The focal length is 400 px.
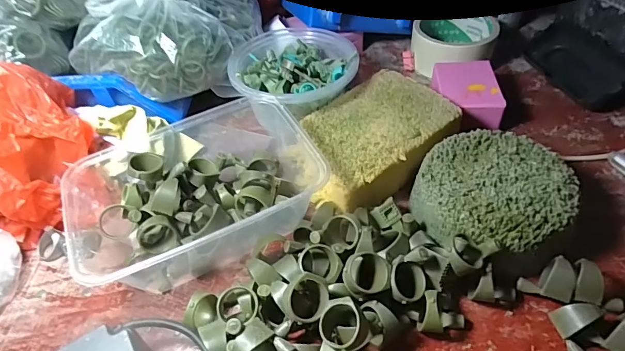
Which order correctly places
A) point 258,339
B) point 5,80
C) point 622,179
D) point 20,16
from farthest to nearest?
point 20,16, point 622,179, point 5,80, point 258,339

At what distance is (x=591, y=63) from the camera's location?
1.260 ft

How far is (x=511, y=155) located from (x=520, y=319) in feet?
0.363

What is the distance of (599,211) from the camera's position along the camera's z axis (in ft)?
0.972

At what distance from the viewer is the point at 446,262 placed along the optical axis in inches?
9.52

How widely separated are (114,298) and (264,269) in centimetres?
11.4

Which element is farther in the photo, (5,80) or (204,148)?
(204,148)

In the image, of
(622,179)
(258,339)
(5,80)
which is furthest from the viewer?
(622,179)

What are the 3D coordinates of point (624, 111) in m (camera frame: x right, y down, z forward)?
(0.289, -0.060, 0.371)

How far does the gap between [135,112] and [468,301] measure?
0.961 feet

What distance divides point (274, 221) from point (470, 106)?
197mm

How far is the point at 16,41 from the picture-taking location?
0.326 meters

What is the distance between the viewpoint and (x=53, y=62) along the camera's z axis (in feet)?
1.159

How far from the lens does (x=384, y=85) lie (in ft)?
1.169

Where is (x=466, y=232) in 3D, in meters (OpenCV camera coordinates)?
(0.098, 0.036, 0.255)

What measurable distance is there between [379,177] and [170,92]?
19.8 centimetres

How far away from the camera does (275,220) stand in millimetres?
296

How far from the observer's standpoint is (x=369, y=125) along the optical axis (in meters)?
0.323

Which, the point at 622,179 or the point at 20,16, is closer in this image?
the point at 622,179

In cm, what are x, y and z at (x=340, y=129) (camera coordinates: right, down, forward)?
(2.3, -3.7, 32.5)

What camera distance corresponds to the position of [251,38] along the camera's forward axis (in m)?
0.391

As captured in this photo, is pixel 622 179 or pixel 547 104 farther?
pixel 547 104

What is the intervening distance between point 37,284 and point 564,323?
0.357 meters
